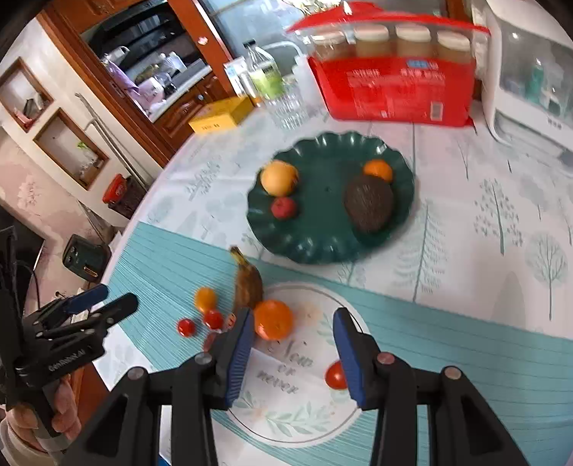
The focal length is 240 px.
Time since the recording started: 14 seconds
Quick one: depth of the dark green plate at pixel column 312, row 242? [meters] 0.299 m.
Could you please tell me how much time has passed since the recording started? 14 seconds have passed since the recording started.
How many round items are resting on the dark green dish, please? Four items
need distance the point at pixel column 292, row 372 to the dark green plate at pixel column 312, row 242
[meters] Looks like 0.162 m.
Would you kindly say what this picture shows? It shows a view from above a gripper's dark fingers of a cloth-covered table with fruit-like objects, a dish and some containers.
Point column 216, row 244 or point column 410, row 299: which one is nearer the camera? That would be point column 410, row 299.
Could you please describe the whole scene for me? A black gripper reaches over a table with a patterned cloth, where several fruit-like items lie loose near a dark green plate that holds a few more. A red container with jars, a clear bottle and a small yellow box stand towards the back of the table. Wooden furniture and part of a person's hand can be seen on the left.
